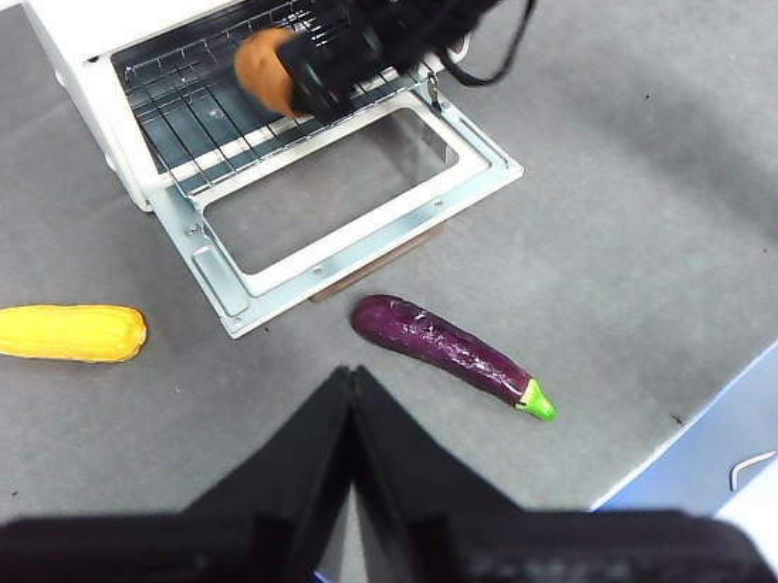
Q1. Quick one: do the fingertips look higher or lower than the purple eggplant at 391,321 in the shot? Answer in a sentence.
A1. The fingertips are lower in the shot.

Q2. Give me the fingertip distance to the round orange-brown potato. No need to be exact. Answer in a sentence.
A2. The fingertips are 0.39 m from the round orange-brown potato.

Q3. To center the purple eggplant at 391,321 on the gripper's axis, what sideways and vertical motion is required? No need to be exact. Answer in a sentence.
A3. The sideways and vertical offset from the gripper's axis to the purple eggplant at 391,321 is 0.03 m to the right and 0.15 m down.

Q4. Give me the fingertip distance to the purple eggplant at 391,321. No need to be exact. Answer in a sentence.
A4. The fingertips are 0.38 m from the purple eggplant.

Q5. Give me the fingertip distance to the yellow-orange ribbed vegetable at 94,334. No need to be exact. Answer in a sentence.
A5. The fingertips are 0.42 m from the yellow-orange ribbed vegetable at 94,334.

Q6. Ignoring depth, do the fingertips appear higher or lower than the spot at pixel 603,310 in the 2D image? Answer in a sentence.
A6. In the 2D image, the fingertips appear lower than the spot at pixel 603,310.

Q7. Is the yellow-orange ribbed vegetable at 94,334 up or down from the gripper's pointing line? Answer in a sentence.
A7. To aim directly at the yellow-orange ribbed vegetable at 94,334, the end effector must shift, in its own frame, down.

